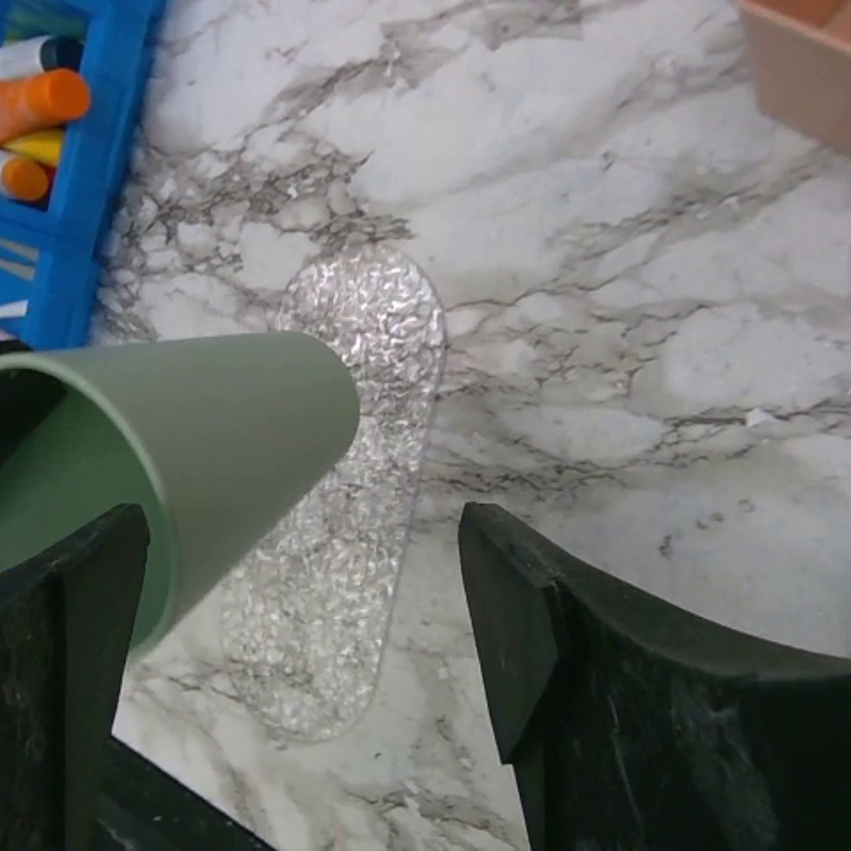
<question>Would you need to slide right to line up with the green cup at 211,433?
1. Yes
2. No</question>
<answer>2</answer>
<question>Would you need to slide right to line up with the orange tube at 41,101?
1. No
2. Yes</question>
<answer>1</answer>
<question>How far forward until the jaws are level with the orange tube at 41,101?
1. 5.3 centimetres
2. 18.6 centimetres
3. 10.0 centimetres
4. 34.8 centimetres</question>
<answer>4</answer>
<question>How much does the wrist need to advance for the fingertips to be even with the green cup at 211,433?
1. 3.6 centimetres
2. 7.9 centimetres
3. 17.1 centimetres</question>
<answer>1</answer>
